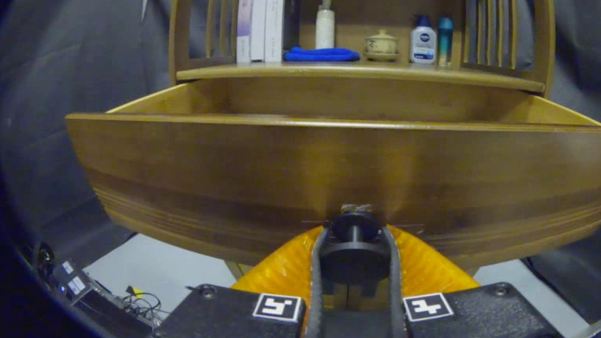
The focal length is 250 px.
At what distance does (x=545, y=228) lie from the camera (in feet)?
0.47

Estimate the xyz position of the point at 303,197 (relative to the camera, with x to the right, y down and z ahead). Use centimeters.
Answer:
(0.1, 2.1, 16.7)

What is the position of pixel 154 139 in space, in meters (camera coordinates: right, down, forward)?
(-0.116, -0.020, 0.173)

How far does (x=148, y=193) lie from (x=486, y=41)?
610 mm

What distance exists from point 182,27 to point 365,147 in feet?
1.16

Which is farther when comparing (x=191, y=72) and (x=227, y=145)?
(x=191, y=72)

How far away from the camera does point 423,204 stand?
0.15 metres

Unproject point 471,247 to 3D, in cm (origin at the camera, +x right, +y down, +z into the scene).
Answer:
(13.1, 8.1, 16.4)

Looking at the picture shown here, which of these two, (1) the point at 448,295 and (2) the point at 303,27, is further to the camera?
(2) the point at 303,27

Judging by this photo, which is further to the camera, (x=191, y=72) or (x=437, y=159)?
(x=191, y=72)

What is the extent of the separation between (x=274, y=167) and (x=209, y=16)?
395 millimetres

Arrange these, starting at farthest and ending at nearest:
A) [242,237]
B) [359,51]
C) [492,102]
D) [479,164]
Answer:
1. [359,51]
2. [492,102]
3. [242,237]
4. [479,164]

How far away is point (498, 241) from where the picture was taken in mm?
159

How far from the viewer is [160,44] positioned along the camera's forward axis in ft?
3.01

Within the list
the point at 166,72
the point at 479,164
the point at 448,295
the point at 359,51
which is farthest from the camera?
the point at 166,72

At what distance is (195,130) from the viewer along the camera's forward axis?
0.527 feet

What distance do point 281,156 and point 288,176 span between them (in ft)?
0.05

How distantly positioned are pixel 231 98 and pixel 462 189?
38.4cm

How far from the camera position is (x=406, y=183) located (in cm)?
14.9

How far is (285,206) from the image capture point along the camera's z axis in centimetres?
17.3

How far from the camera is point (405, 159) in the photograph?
141 millimetres

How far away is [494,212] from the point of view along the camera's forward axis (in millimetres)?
147

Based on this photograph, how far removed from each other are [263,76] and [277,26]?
22.8cm
